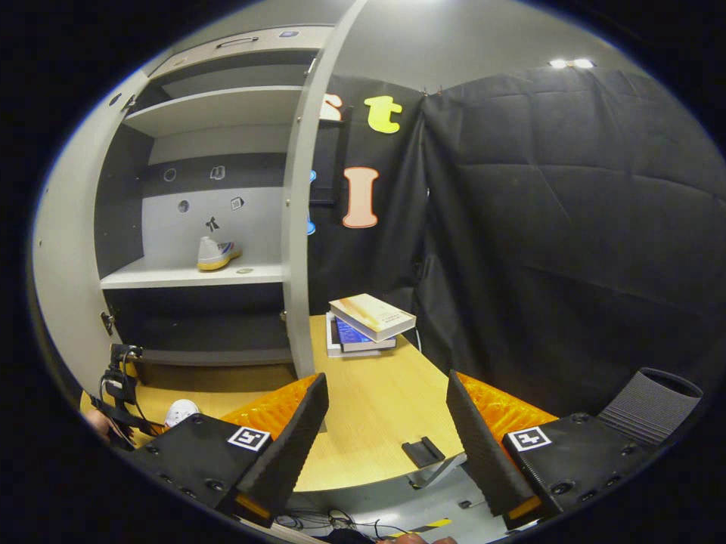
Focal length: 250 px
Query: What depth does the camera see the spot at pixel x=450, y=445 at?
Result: 34.8 centimetres
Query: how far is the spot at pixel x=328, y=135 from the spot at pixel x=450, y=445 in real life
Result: 115.9 centimetres
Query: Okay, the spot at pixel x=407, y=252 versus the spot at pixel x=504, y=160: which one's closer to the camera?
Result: The spot at pixel x=504, y=160
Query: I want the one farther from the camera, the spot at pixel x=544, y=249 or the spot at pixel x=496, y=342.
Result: The spot at pixel x=496, y=342
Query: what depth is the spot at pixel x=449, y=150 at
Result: 79.6 centimetres
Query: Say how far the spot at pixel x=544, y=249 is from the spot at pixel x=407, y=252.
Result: 59.0 centimetres
